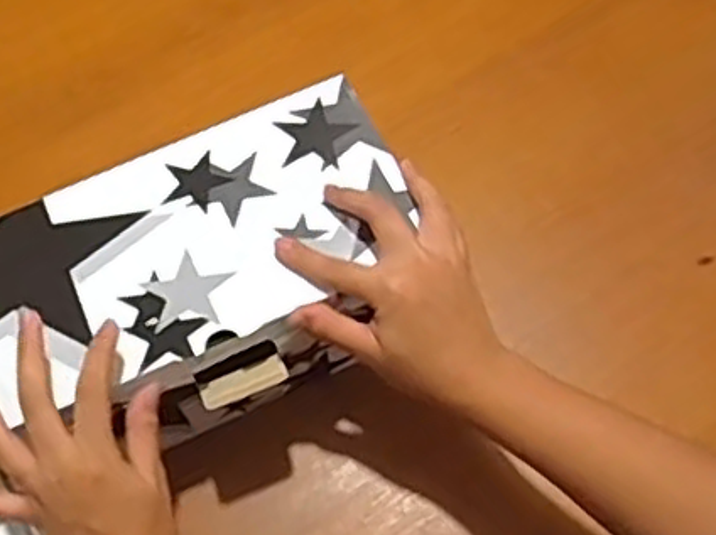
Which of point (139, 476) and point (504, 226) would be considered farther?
point (504, 226)

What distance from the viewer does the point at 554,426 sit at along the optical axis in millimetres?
479

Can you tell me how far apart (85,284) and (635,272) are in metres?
0.363

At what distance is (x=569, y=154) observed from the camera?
705 mm

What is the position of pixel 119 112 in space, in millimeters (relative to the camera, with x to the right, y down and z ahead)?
(-187, -122, 760)

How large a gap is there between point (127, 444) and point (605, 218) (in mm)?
363

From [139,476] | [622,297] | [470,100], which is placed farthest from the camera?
[470,100]

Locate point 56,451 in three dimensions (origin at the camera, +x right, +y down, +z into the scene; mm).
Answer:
(-151, 92, 483)

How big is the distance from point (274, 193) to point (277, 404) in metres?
0.139

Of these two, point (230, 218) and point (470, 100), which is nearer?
point (230, 218)

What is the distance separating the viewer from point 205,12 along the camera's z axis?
30.87 inches

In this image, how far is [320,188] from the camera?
1.886 feet

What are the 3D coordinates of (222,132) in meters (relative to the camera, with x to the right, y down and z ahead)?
(-0.084, -0.083, 0.601)

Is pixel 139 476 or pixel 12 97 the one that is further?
pixel 12 97

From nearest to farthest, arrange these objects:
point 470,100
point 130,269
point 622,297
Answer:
1. point 130,269
2. point 622,297
3. point 470,100

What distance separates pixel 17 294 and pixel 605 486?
1.102ft

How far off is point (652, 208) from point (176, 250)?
13.11 inches

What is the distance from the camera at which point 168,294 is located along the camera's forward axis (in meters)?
0.547

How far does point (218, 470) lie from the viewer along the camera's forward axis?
24.05 inches

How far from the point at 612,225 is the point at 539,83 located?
0.424 ft

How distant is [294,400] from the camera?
62.2 centimetres

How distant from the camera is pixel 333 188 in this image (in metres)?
0.570

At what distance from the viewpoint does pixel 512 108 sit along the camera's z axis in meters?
0.727
